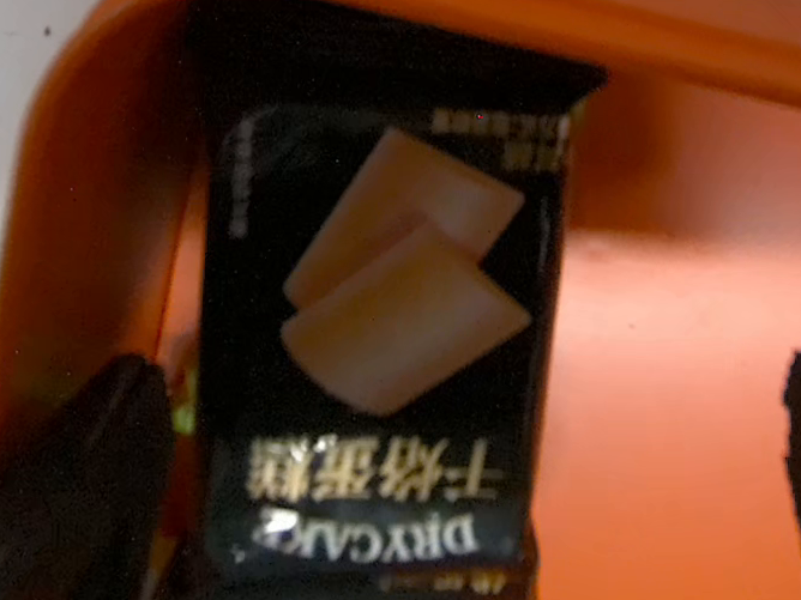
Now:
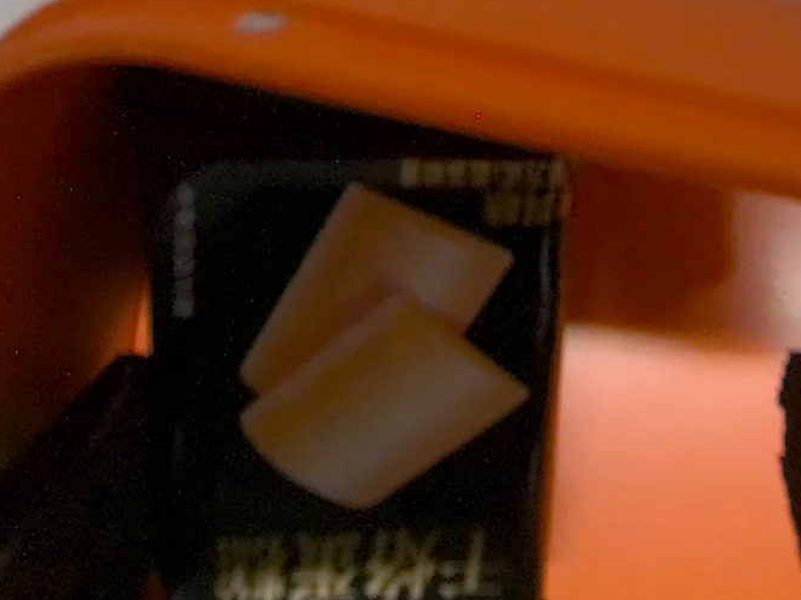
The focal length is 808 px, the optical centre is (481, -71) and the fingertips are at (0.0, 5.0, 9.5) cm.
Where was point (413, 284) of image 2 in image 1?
[437, 217]
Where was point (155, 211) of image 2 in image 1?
[217, 145]
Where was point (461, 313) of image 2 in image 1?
[477, 245]
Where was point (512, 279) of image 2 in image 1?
[522, 218]
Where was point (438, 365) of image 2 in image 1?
[455, 290]
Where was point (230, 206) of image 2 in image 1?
[282, 142]
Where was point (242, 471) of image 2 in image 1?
[279, 378]
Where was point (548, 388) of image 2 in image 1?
[548, 313]
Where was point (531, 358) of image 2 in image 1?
[534, 289]
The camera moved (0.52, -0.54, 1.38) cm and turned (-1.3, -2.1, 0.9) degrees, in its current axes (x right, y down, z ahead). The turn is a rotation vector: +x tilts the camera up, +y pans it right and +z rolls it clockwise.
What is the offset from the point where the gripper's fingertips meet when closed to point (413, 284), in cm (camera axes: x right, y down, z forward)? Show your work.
Match in image 1: (437, 217)
Lens distortion: small
Corrected for the turn = (437, 217) rotated by (1.3, 2.1, -0.9) degrees = (471, 197)
Disparity in y = 197 - 284 = -87 px
Pixels from centre = 197 - (-71) = 268 px
Depth = (focal length × move down - pixels from centre × move ahead) / disparity = (808 × (-0.54) - 268 × 1.38) / (-87) = (-436.32 - 369.84) / (-87) = -806.16 / (-87) = 9.3 cm
Right of the camera ≈ -0.8 cm
Down from the camera ≈ 3.8 cm
Offset = (right, down, depth) - fingertips = (-0.8, 3.8, 9.3) - (0.0, 5.0, 9.5) = (-0.8, -1.2, -0.2) cm
If I closed now, would that point be between the fingertips? maybe
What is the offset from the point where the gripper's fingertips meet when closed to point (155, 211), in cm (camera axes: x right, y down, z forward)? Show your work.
Match in image 1: (217, 145)
Lens distortion: small
Corrected for the turn = (217, 145) rotated by (1.3, 2.1, -0.9) degrees = (254, 127)
Disparity in x = 254 - 155 = 99 px
Pixels from centre = 254 - 481 = -227 px
Depth = (focal length × move right - pixels from centre × move ahead) / disparity = (808 × 0.52 - (-227) × 1.38) / 99 = (420.16 - (-313.26)) / 99 = 733.42 / 99 = 7.4 cm
Right of the camera ≈ -3.0 cm
Down from the camera ≈ 2.4 cm
Offset = (right, down, depth) - fingertips = (-3.0, 2.4, 7.4) - (0.0, 5.0, 9.5) = (-3.0, -2.6, -2.1) cm
If I closed now, would that point be between the fingertips? no
